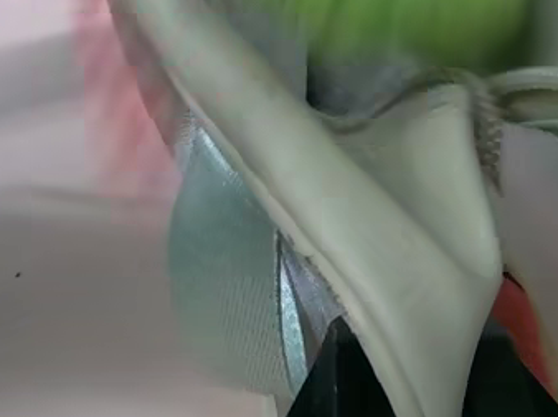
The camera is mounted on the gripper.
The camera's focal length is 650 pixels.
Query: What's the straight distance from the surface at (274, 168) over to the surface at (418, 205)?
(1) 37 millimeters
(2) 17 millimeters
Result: (2) 17 millimeters
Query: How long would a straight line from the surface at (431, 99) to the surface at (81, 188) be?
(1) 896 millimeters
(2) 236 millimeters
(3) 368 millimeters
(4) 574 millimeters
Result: (2) 236 millimeters
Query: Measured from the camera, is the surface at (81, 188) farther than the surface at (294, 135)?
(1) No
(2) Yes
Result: (2) Yes
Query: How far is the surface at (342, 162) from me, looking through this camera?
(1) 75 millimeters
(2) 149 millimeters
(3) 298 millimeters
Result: (1) 75 millimeters
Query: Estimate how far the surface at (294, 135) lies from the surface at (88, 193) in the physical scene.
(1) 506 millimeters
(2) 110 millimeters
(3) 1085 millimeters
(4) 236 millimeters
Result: (4) 236 millimeters
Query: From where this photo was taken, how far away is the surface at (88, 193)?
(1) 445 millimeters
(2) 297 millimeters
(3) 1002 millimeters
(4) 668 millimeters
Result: (2) 297 millimeters
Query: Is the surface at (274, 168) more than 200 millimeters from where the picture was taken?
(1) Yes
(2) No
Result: (2) No
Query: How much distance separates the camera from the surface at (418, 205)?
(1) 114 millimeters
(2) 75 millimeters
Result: (2) 75 millimeters
